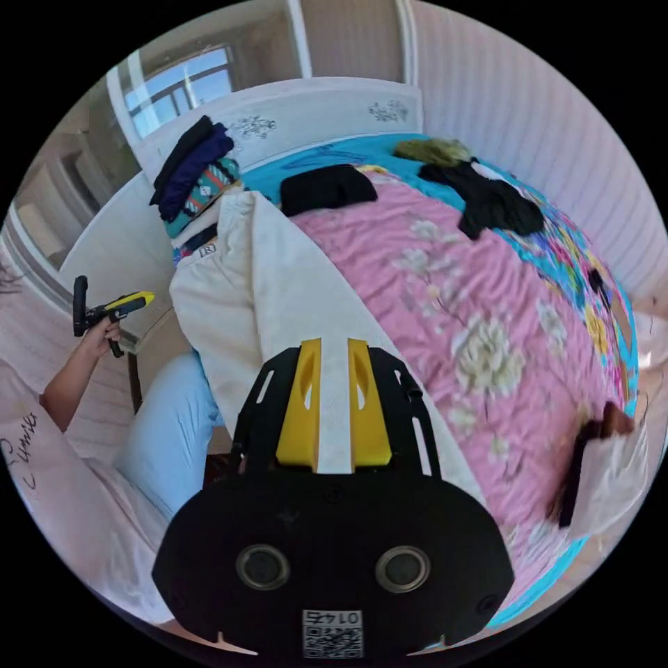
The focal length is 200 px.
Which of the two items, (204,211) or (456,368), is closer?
(456,368)

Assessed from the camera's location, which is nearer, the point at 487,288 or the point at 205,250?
the point at 487,288

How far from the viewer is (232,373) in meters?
0.36

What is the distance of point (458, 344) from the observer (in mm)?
349

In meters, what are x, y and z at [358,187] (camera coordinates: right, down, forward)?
(0.086, -0.509, 0.529)

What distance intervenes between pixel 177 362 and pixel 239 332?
0.22 m

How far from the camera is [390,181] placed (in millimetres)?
600

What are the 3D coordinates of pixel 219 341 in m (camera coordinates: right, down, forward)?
(-0.248, 0.000, 0.388)

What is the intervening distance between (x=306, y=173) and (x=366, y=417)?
0.89 metres

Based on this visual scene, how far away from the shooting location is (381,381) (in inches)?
3.44

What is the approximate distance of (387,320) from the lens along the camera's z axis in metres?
0.38

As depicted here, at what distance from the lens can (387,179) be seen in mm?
605

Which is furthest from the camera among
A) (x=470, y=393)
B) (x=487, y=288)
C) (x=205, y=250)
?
(x=205, y=250)

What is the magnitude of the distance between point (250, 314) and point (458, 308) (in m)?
0.45

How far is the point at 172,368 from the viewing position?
394mm

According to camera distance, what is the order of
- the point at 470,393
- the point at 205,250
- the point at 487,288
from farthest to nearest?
the point at 205,250, the point at 487,288, the point at 470,393

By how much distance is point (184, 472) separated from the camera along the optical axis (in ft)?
0.96

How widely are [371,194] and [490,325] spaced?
0.53 meters

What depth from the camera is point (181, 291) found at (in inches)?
17.26

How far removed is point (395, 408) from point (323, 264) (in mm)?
376

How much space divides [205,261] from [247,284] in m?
0.20

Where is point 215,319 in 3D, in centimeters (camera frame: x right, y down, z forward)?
(-27.1, -5.0, 40.4)

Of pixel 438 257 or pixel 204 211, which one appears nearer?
pixel 438 257
